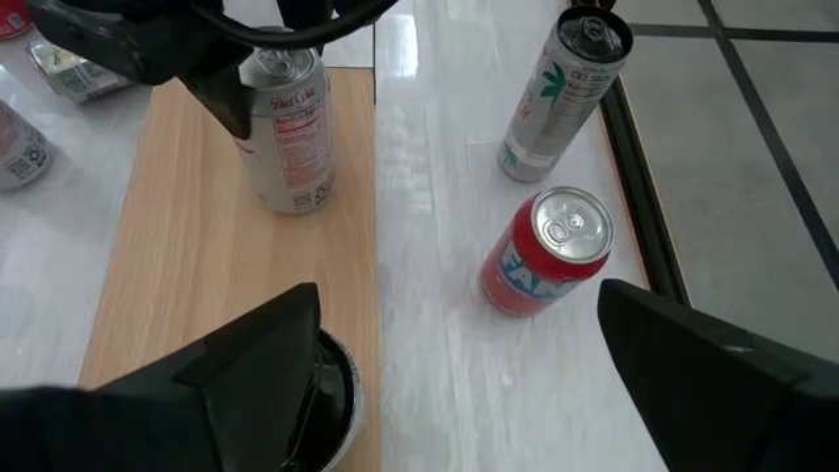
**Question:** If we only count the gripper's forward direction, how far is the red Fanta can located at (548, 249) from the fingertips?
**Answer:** Around 14.7 centimetres to go.

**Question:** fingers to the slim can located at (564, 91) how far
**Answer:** Roughly 25.8 centimetres.

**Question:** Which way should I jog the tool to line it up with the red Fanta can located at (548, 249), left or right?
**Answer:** My answer: right.

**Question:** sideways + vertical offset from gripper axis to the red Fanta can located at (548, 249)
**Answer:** Move the gripper 6.7 centimetres to the right and 4.5 centimetres down.

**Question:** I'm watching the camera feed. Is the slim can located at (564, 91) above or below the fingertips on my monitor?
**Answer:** The slim can located at (564, 91) appears above the fingertips in the 2D image.

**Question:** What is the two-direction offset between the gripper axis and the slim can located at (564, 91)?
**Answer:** Aligning the claw with the slim can located at (564, 91) in the end effector's frame takes 9.5 centimetres to the right and 4.5 centimetres up.

